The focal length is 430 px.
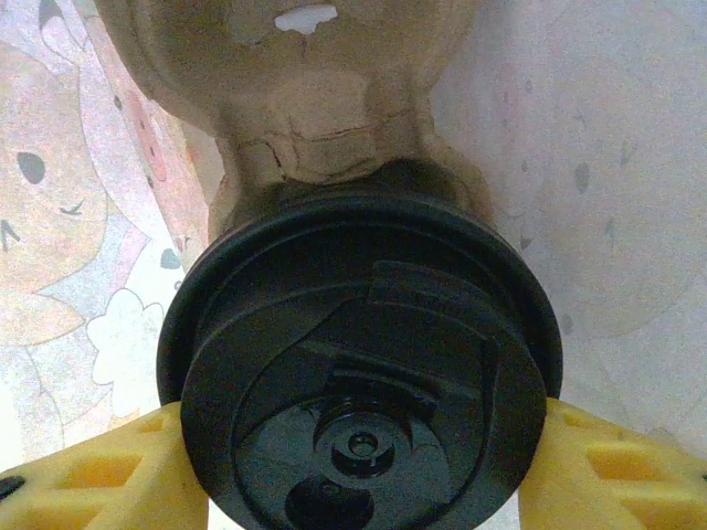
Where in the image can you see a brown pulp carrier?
(298,88)

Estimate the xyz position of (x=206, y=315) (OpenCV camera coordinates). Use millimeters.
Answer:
(-28, 10, 82)

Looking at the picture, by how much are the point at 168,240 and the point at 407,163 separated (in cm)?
8.8

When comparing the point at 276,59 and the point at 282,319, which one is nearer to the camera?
the point at 282,319

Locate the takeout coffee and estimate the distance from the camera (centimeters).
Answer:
[359,387], 7.2 centimeters

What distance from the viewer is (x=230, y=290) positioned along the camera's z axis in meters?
0.08

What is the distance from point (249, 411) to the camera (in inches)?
2.94

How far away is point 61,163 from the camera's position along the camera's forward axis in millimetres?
105

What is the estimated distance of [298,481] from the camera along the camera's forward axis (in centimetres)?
8.2

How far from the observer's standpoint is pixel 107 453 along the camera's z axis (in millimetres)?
71

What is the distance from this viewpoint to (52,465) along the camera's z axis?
6.7 cm

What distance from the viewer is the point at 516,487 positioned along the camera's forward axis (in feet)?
0.27

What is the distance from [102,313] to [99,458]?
55 mm

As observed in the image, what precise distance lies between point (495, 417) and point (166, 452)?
0.06 m

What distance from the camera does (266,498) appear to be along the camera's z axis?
8.2 centimetres

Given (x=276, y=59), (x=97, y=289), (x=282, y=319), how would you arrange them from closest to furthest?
(x=282, y=319)
(x=276, y=59)
(x=97, y=289)

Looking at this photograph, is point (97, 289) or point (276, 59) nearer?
point (276, 59)

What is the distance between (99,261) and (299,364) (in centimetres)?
7.5

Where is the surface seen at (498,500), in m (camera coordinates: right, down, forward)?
(0.028, 0.046, 0.084)
